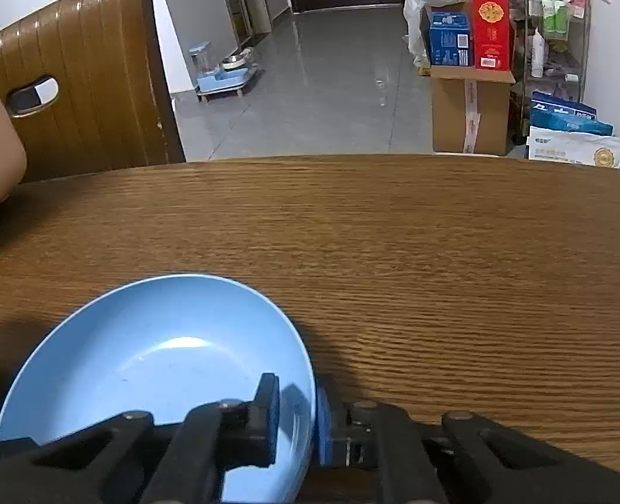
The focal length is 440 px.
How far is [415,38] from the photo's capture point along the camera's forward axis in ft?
5.577

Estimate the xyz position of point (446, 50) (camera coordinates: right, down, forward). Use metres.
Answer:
(0.490, -0.728, 1.402)

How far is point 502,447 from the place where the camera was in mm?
74

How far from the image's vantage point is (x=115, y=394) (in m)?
0.178

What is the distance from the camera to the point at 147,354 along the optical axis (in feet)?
0.628

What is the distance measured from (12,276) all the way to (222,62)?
2.704 meters

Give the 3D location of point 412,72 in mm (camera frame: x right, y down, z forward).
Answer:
(601, -1060, 2384)

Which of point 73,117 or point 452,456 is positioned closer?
point 452,456

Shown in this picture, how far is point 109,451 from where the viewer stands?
0.221 feet

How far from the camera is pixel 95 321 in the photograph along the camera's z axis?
0.187 m

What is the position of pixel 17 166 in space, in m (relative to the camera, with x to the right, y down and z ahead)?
(-0.302, -0.095, 0.376)

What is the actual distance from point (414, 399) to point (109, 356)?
5.50 inches

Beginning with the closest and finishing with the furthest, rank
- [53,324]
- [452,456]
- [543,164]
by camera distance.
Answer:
1. [452,456]
2. [53,324]
3. [543,164]

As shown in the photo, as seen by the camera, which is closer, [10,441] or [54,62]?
[10,441]

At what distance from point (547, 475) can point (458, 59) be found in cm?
160.6

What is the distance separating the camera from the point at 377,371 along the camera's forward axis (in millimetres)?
183

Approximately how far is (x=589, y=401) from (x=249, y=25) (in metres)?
3.920

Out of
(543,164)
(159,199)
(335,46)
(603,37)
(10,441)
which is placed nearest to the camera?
(10,441)

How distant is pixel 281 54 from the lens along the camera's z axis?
3.002m

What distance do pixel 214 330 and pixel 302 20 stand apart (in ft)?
13.820

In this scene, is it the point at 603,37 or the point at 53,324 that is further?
the point at 603,37

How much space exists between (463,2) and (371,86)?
2.679 ft

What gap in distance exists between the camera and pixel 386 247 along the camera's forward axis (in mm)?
238
